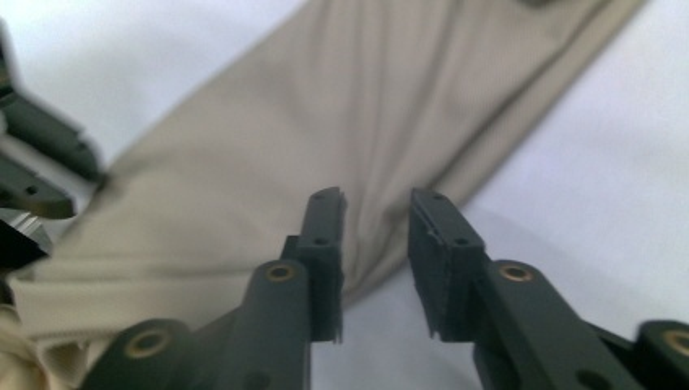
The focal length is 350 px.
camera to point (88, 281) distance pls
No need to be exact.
~11 centimeters
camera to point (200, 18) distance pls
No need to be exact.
~21 centimeters
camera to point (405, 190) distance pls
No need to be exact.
~11 centimeters
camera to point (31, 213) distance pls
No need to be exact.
~13 centimeters
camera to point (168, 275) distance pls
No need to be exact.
~11 centimeters
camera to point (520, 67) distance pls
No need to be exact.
~14 centimeters
